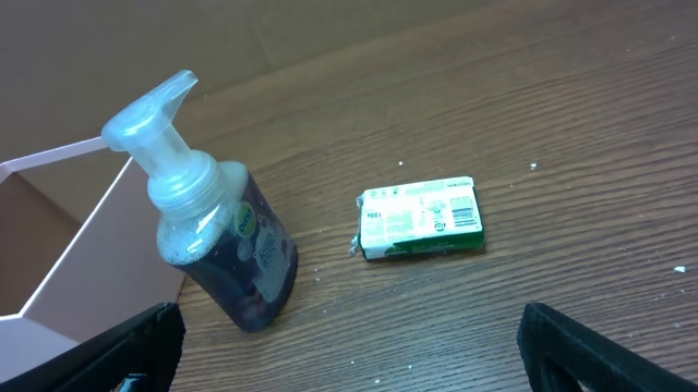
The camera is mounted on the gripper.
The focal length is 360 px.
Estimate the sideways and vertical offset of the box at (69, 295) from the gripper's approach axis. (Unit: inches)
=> left by 6.4; down by 2.7
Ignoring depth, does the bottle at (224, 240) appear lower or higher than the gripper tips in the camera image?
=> higher
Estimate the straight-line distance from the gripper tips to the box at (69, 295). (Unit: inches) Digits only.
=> 7.8
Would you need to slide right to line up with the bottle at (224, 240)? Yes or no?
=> no
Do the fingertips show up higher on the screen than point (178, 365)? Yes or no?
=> yes
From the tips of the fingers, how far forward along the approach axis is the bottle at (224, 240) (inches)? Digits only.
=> 4.1
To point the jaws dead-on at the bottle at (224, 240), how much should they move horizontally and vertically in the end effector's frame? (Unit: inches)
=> left by 2.8; down by 1.5
